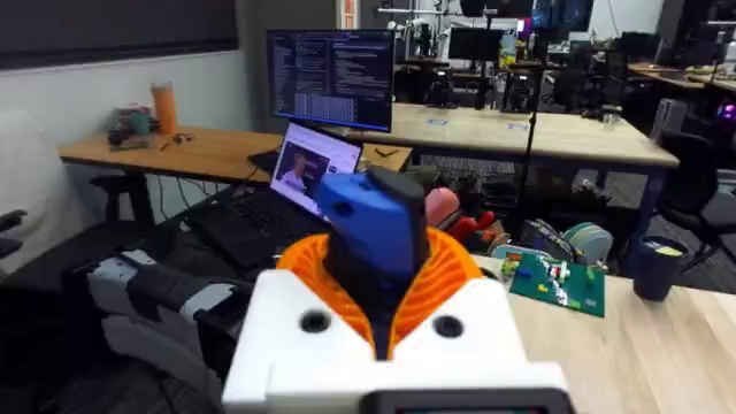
**Question:** How much extra depth does the spot at pixel (308,133) have over the spot at pixel (227,337)? In cm, please. Just the number.
**Answer:** 72.8

**Question:** Report the depth value at the spot at pixel (292,85). In cm, please. Just the number.
**Answer:** 172.3

**Question:** I need the actual distance from the spot at pixel (292,85) to the spot at pixel (148,257), not the on-screen one. In cm, please. Just the number.
**Answer:** 133.3

**Question:** Camera distance of the spot at pixel (308,212)? In cm, please. Just the number.
**Answer:** 105.7

**Question:** From where this photo was taken, how far away is the spot at pixel (246,199)? In cm, please. Just the number.
**Answer:** 114.3

**Question:** distance from camera to the spot at pixel (638,92)? In cm, please. Just the number.
**Answer:** 491.7

